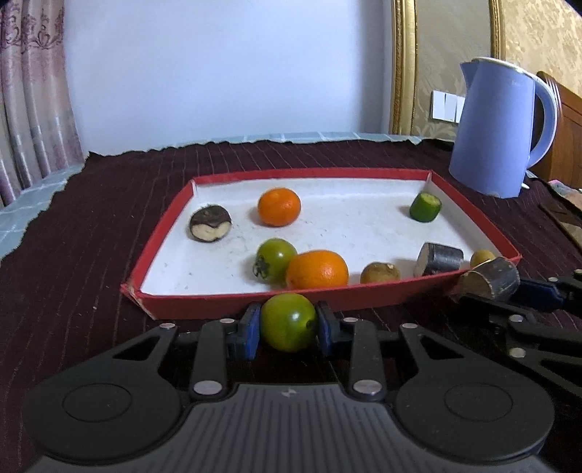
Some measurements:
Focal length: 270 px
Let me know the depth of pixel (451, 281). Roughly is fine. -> Looks like 18 centimeters.
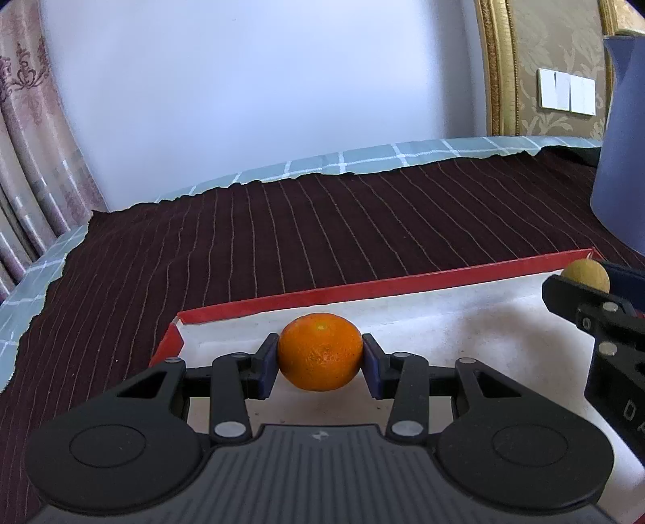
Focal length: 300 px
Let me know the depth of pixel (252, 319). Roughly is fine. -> Looks like 19 centimeters.
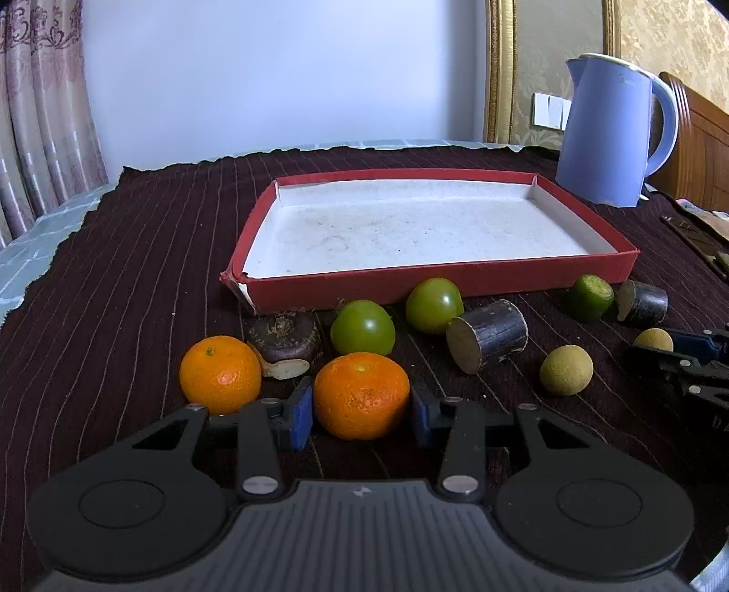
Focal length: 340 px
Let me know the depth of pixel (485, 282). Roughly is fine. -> Looks like 21 centimeters.
